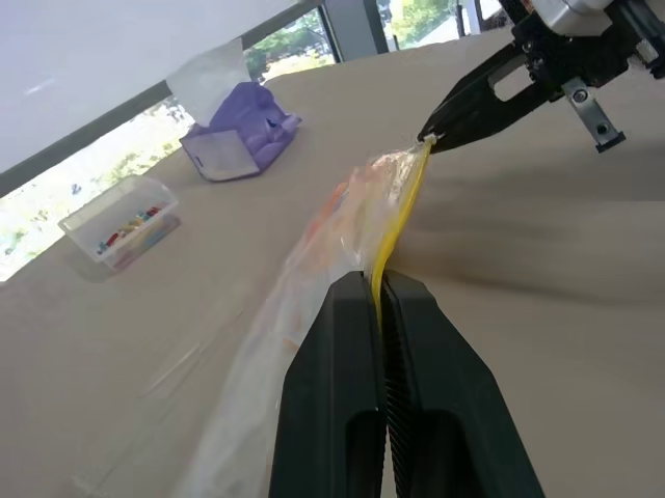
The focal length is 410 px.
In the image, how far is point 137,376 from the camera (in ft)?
0.869

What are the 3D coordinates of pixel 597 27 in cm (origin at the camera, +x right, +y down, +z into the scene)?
(12.5, -10.8, 19.0)

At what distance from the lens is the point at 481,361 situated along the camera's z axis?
67mm

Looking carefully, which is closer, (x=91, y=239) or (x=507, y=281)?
(x=507, y=281)

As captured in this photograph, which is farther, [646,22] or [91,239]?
[91,239]

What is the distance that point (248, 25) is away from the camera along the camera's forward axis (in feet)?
2.991

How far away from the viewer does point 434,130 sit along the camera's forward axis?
250 mm

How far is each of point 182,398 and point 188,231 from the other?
19.5cm

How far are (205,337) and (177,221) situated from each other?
185mm

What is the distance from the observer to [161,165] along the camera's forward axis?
597 millimetres

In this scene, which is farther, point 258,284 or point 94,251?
point 94,251

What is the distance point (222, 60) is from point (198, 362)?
32.9cm

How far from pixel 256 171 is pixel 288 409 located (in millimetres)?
386

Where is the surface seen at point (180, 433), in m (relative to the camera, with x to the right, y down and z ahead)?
(-0.082, 0.097, 0.219)

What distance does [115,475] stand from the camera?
213 mm

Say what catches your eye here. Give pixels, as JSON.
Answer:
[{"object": "clear plastic bag", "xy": [342, 223]}]

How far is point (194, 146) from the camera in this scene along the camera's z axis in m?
0.443

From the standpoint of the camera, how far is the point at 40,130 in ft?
2.128
